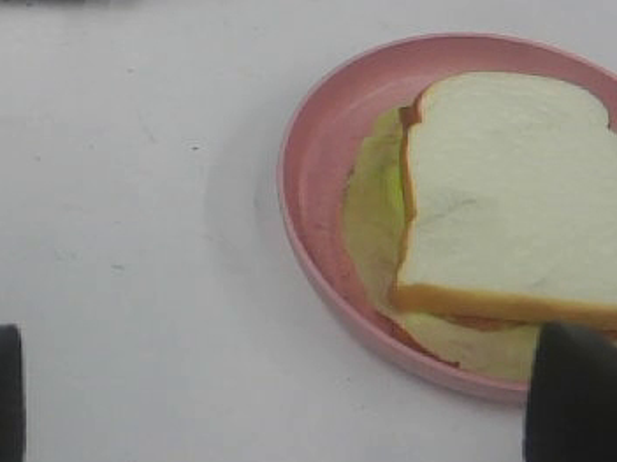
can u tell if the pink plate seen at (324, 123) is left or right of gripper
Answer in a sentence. I'm going with right.
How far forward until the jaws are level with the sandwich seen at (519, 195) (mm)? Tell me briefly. 249 millimeters or so.
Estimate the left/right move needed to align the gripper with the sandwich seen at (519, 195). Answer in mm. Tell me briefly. 110 millimeters right or so.
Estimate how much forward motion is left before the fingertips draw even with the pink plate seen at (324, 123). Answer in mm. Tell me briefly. Roughly 330 millimeters.
